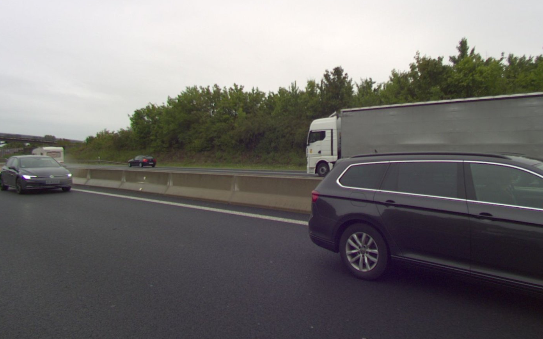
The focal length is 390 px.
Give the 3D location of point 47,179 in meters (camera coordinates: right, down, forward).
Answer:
(-8.90, 0.37, 16.13)

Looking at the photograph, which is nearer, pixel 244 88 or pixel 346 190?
pixel 346 190

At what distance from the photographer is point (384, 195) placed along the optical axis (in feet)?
14.0

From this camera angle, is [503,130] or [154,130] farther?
[154,130]

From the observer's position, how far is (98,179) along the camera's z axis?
58.6 ft

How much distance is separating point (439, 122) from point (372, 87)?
28.5 m

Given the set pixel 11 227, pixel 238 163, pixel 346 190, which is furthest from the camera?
pixel 238 163

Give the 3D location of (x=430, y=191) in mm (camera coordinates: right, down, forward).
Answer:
(1990, 271, 4788)

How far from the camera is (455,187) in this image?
5.00 m

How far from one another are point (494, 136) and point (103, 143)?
78.7 meters

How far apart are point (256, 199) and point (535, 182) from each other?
7.03m

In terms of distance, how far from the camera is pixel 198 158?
52.3 m

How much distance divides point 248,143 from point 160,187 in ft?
108

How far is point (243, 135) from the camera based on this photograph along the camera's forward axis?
4553cm

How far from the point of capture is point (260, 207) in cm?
1037

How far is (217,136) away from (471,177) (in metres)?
48.7

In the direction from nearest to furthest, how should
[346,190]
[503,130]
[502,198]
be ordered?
1. [502,198]
2. [346,190]
3. [503,130]

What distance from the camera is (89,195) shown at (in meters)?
15.0

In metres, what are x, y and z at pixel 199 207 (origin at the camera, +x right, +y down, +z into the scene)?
(-1.97, 1.00, 10.88)

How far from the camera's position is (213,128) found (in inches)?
2059

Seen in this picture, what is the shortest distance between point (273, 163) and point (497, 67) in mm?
22911

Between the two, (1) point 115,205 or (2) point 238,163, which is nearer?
(1) point 115,205

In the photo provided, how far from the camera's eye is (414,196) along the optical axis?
396 centimetres
